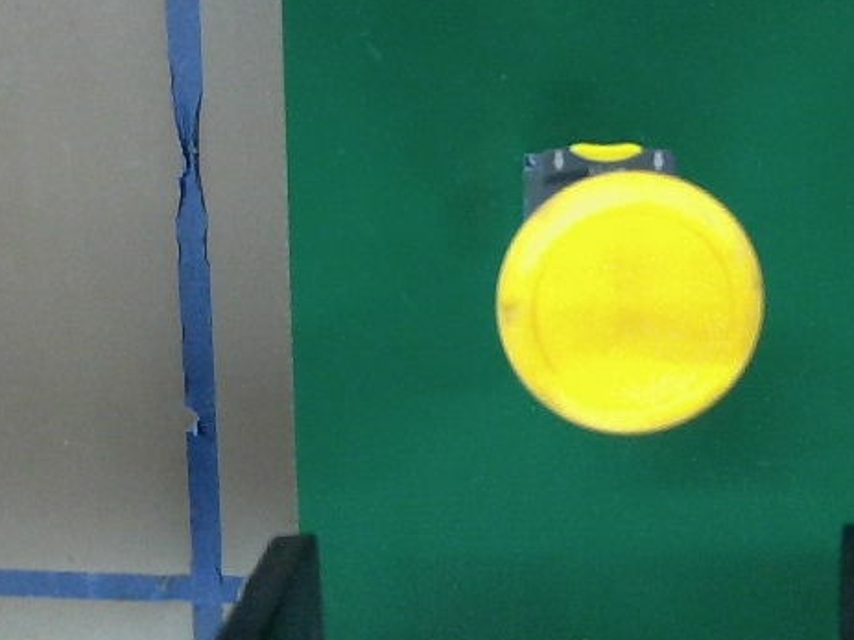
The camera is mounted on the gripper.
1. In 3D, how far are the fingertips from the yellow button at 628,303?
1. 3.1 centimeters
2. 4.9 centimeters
2
